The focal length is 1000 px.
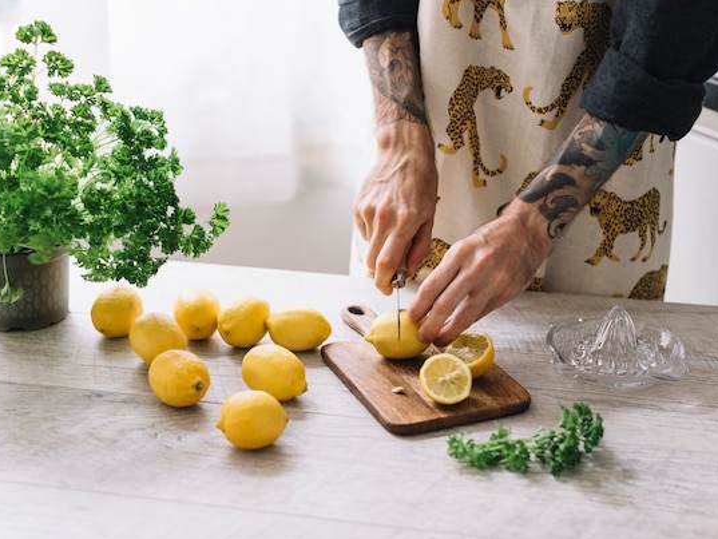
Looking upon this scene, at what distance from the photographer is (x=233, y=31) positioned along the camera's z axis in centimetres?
242

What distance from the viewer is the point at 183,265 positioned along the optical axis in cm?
159

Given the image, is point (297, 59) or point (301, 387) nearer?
point (301, 387)

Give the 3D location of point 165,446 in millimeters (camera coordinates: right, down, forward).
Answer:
(-213, 194, 1089)

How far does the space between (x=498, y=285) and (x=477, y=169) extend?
0.32 metres

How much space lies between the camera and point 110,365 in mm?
1272

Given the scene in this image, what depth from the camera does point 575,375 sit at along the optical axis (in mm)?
1282

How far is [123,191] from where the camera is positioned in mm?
1206

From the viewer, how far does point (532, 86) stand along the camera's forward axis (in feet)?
4.94

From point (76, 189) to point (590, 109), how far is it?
68 cm

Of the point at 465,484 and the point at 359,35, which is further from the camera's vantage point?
the point at 359,35

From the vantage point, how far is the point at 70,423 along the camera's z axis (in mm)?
1129

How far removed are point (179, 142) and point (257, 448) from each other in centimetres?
153

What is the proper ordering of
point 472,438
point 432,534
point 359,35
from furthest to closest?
point 359,35 → point 472,438 → point 432,534

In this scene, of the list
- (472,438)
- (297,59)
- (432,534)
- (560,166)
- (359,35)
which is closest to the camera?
(432,534)

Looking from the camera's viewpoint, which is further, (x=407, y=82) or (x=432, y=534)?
(x=407, y=82)

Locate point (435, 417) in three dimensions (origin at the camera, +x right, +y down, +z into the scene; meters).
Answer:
(0.09, 0.17, 1.14)

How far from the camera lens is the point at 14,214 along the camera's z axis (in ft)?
3.88

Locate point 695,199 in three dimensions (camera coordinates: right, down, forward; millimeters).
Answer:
(708, -146, 2104)

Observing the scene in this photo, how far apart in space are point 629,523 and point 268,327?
0.55 m

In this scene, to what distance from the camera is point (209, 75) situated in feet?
8.04

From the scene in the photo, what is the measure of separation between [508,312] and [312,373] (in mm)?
352

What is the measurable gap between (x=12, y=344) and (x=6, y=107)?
0.31 metres
